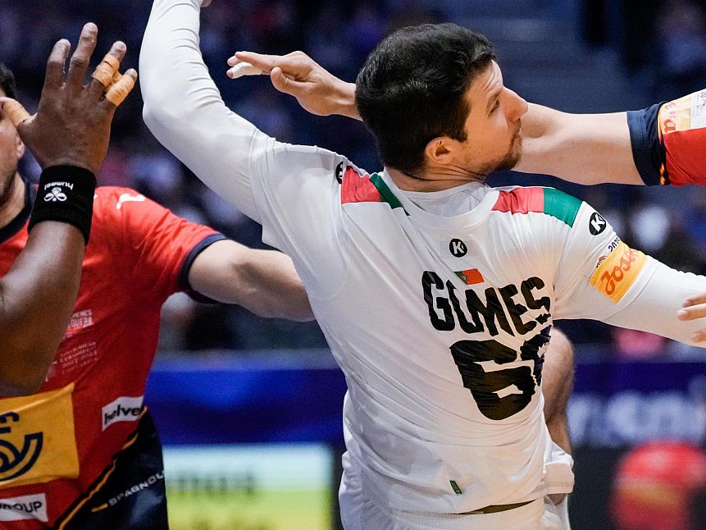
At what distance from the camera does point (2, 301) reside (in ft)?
19.1

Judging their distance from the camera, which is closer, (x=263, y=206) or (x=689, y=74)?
(x=263, y=206)

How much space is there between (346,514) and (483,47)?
155 cm

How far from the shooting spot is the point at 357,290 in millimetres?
6842

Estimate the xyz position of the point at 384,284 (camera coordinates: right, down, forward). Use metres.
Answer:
(0.08, 0.05, 6.78)

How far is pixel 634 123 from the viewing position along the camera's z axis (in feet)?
29.0

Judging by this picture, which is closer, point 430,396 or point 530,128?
point 430,396

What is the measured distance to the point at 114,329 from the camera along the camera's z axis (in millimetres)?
9142

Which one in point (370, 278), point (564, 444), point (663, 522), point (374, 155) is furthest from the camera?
point (374, 155)

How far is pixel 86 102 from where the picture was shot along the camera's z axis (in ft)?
21.3

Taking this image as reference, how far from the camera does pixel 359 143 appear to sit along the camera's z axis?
26846mm

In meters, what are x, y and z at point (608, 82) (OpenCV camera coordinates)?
(3.16, -2.26, 32.94)

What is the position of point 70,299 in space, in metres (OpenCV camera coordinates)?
(-0.64, 0.08, 6.05)

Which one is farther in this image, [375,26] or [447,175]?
[375,26]

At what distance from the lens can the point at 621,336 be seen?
23.8m

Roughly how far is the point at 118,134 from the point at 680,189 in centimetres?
636

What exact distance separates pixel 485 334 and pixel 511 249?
235 millimetres

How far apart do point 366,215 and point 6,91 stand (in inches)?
107

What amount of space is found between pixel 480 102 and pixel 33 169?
52.7 ft

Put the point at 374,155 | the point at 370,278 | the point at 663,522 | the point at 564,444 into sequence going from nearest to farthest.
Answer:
the point at 370,278, the point at 564,444, the point at 663,522, the point at 374,155

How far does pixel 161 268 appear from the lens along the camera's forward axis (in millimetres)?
9031

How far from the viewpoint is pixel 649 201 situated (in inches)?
1090

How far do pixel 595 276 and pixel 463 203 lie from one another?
385mm
